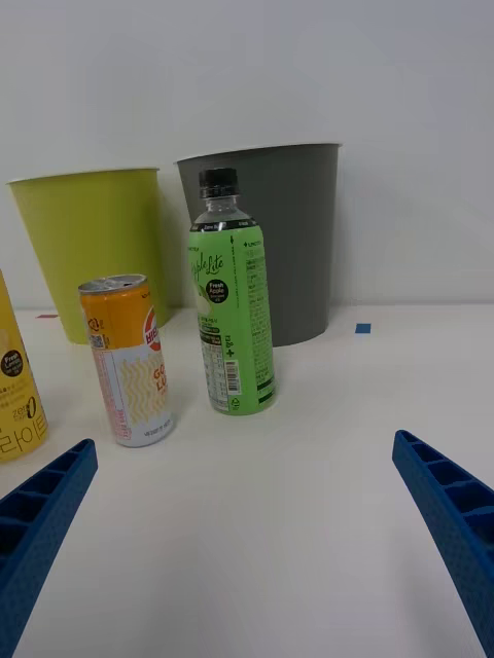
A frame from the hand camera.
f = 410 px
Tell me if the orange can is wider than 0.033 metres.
Yes.
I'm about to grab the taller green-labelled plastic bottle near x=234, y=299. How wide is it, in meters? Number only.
0.059
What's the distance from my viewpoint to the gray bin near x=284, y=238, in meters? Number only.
0.453
